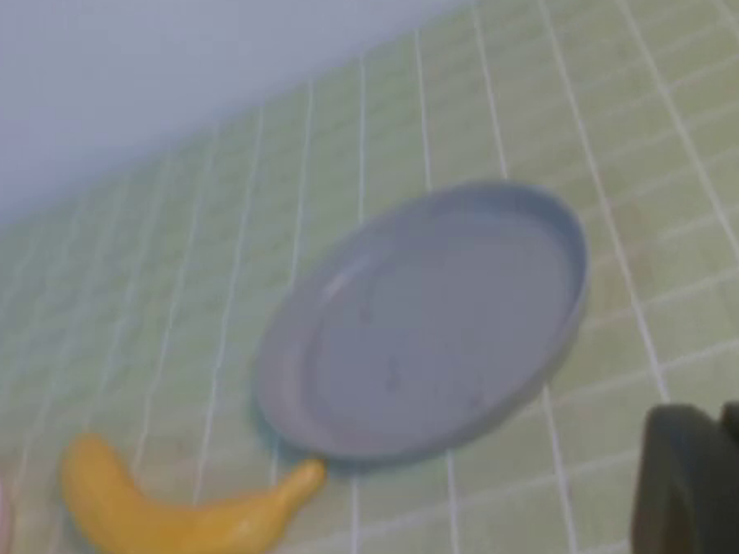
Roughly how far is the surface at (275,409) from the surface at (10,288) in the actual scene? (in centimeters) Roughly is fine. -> approximately 41 cm
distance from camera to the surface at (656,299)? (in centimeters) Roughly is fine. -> approximately 46 cm
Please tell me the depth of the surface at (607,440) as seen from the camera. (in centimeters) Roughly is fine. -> approximately 42 cm
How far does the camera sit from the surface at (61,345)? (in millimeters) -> approximately 727 mm
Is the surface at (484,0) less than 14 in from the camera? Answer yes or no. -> no
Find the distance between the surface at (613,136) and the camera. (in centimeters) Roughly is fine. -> approximately 57 cm
